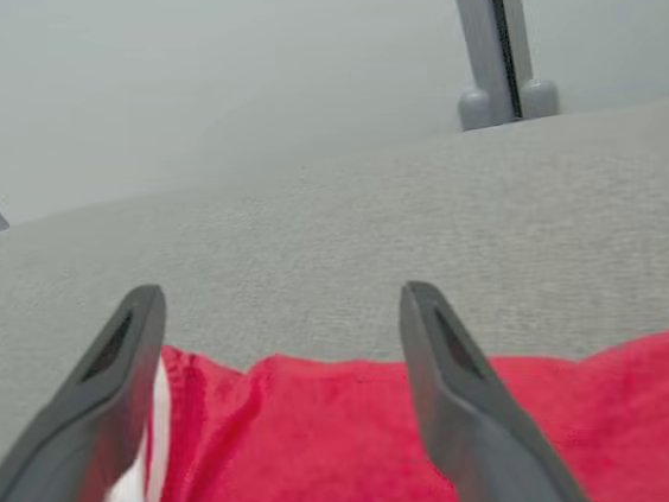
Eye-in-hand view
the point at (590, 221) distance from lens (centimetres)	32
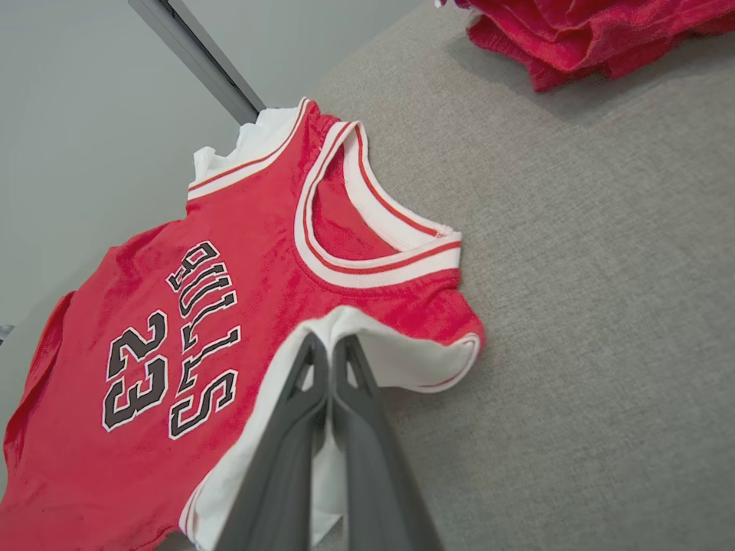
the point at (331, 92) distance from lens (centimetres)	39
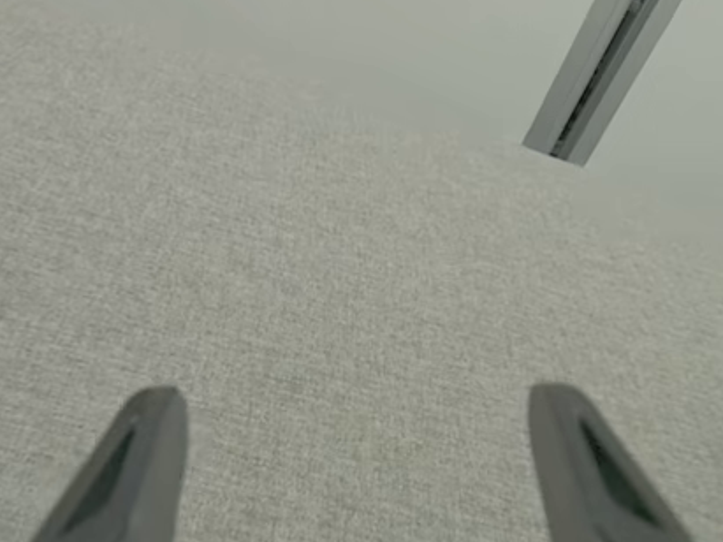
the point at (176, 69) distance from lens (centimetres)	39
